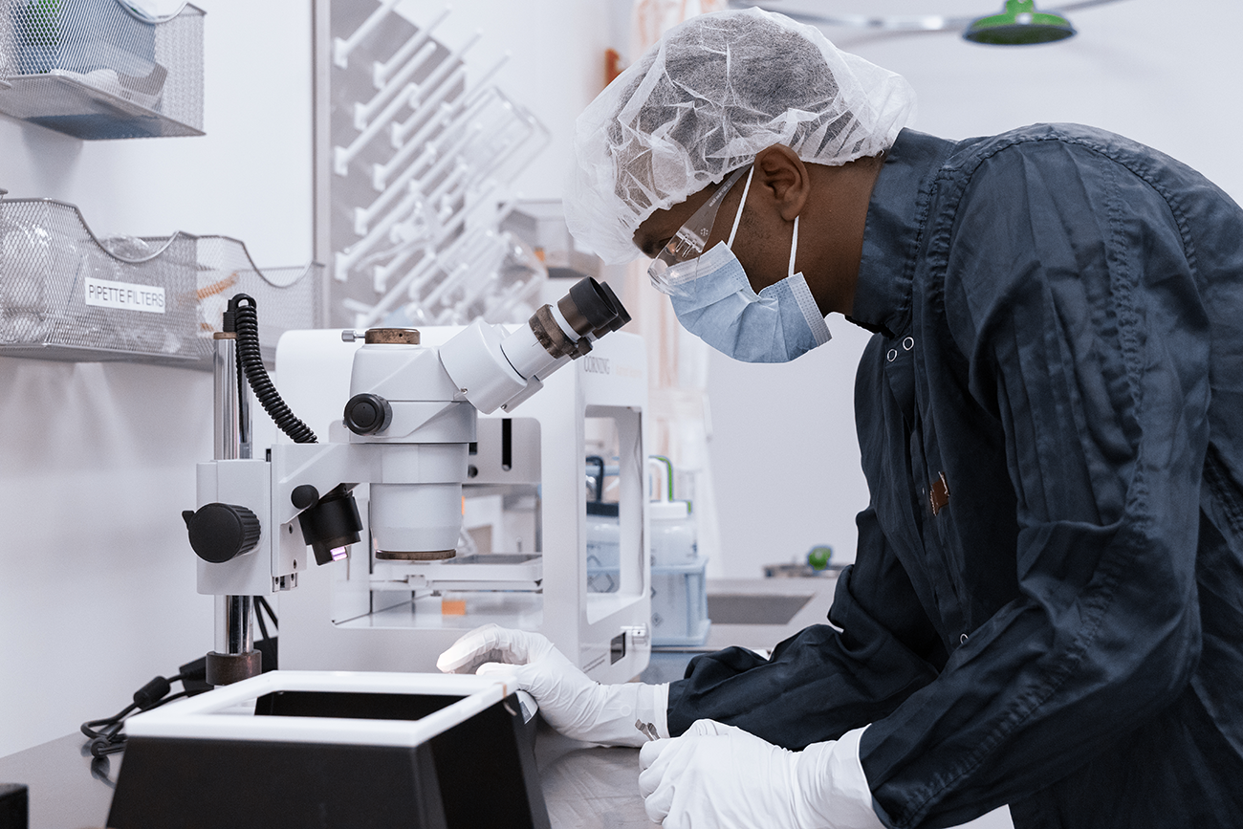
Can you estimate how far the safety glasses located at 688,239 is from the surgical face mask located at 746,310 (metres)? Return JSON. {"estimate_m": 0.07}
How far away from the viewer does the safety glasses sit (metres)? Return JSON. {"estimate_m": 1.25}
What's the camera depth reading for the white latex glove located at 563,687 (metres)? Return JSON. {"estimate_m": 1.29}
